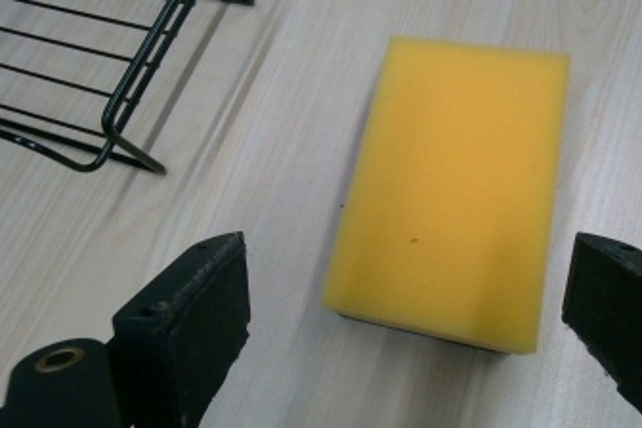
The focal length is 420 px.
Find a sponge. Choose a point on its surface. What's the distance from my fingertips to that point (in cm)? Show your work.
Where the fingertips would meet: at (406, 257), depth ~ 11.4 cm
Sponge: at (453, 192), depth ~ 14.1 cm
Ahead = object depth - fingertip depth = 14.1 - 11.4 = 2.7 cm
Right of the fingertips ~ 1.8 cm
Down from the fingertips ~ -2.0 cm
Straight-line distance = sqrt(ahead**2 + right**2 + down**2) = sqrt(2.7**2 + 1.8**2 + (-2.0)**2) = 3.8 cm
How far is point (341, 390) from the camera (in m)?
0.16
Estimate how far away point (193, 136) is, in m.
0.20
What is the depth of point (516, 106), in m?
0.15
